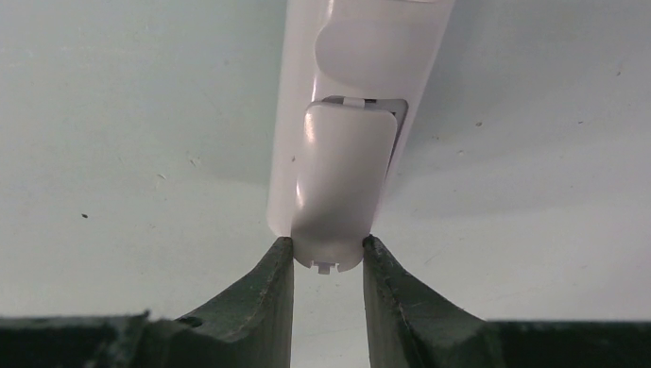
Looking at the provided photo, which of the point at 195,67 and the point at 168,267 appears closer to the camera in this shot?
the point at 195,67

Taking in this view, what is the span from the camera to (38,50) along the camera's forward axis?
10.9cm

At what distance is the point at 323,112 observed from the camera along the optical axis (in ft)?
0.368

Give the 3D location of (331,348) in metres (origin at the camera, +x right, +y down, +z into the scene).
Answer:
(0.004, 0.114, 0.278)

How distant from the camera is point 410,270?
228mm

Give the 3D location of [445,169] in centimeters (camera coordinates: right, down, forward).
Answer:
(5.2, -0.6, 17.5)

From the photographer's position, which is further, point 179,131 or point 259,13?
point 179,131

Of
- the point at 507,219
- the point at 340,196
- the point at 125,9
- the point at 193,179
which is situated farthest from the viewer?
the point at 507,219

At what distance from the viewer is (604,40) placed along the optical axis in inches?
5.71

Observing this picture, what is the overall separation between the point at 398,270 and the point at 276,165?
5.4cm

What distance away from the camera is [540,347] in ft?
0.104

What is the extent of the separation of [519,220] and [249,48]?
0.550 feet

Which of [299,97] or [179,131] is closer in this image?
[299,97]

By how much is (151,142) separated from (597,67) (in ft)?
0.543

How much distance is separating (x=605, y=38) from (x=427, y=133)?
7.1cm

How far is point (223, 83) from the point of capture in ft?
0.416

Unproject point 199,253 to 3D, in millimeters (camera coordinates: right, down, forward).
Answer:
(-56, 31, 180)

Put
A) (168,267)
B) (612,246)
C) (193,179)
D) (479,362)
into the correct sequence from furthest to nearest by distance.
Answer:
(612,246) > (168,267) > (193,179) > (479,362)

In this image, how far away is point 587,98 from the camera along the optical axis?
163 millimetres

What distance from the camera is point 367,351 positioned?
0.966 feet

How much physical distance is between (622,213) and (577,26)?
0.148m

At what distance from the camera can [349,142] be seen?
11.8cm

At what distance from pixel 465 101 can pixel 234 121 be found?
84 millimetres
